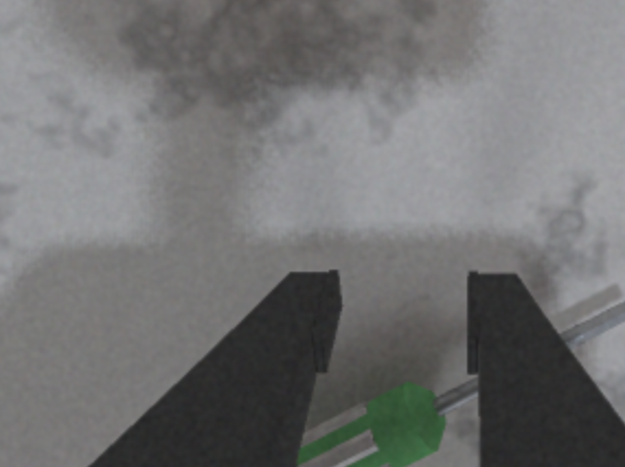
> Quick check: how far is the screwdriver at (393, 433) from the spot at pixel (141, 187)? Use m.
0.06
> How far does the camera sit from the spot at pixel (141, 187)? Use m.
0.12
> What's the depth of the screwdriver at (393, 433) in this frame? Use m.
0.12
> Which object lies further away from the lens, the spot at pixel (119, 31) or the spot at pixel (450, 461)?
spot at pixel (450, 461)
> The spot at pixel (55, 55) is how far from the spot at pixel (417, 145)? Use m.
0.05
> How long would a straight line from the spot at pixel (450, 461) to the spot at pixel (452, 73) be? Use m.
0.07
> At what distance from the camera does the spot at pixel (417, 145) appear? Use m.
0.11
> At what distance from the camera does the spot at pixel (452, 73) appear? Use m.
0.10
